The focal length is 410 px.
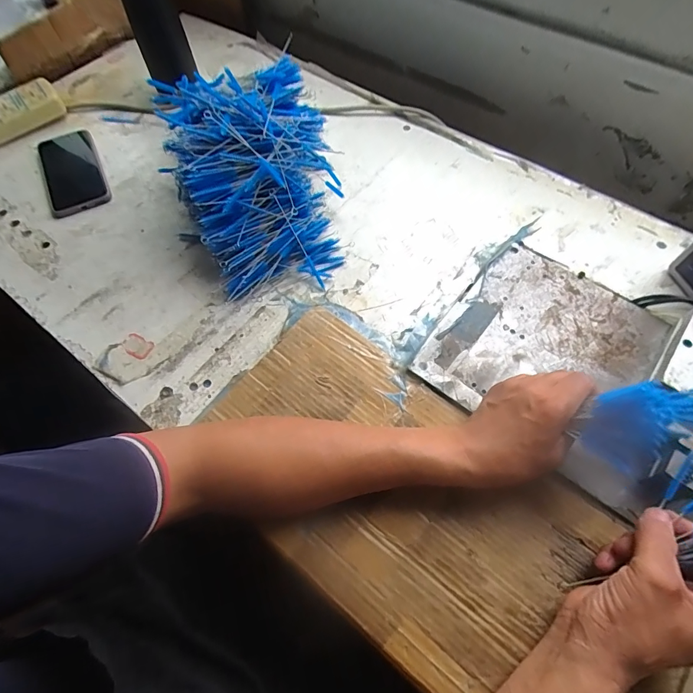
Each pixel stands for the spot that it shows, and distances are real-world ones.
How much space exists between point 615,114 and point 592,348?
388 millimetres

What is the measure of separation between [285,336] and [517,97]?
21.50 inches

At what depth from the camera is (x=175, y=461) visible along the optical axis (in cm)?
32.4

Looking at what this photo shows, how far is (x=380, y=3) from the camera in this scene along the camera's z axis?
2.827 feet

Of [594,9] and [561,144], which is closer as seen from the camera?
[594,9]

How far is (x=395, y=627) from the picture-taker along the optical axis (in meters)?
0.34

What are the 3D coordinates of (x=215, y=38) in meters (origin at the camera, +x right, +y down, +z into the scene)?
(-0.258, -0.607, 0.801)

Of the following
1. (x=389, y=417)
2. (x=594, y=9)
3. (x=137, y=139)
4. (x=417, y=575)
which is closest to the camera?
(x=417, y=575)

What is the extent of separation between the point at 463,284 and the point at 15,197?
2.107ft

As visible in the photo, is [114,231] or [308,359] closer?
[308,359]

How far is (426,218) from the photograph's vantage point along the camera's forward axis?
55.0cm

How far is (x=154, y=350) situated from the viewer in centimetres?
46.4

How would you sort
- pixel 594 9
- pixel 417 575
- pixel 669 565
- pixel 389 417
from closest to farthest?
pixel 669 565
pixel 417 575
pixel 389 417
pixel 594 9

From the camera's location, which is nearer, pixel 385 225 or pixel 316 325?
pixel 316 325

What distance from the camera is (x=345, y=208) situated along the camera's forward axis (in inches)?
22.25

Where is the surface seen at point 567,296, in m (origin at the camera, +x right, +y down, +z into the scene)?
(0.258, -0.058, 0.475)

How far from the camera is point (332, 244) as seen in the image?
52.1 centimetres

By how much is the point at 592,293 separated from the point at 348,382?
1.010 ft

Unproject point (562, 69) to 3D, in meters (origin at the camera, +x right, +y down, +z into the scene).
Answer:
(0.310, -0.396, 0.582)

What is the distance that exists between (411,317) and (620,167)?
18.01 inches

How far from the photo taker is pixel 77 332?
0.48 metres

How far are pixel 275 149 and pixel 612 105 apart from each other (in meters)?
0.49

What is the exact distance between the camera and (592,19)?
52.2cm
